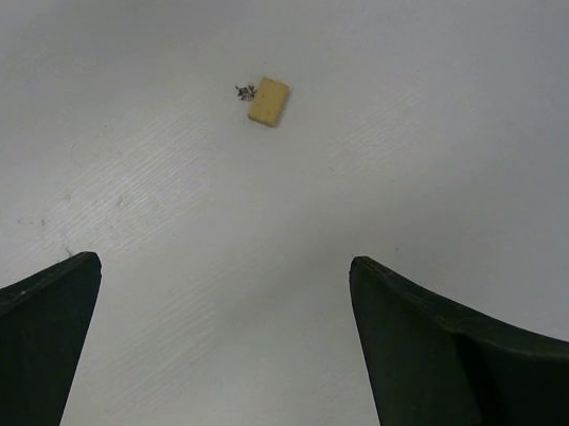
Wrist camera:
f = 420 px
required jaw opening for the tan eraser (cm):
2.4
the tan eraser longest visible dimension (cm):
3.5
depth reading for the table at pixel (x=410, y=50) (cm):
32.6
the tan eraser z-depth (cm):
31.8
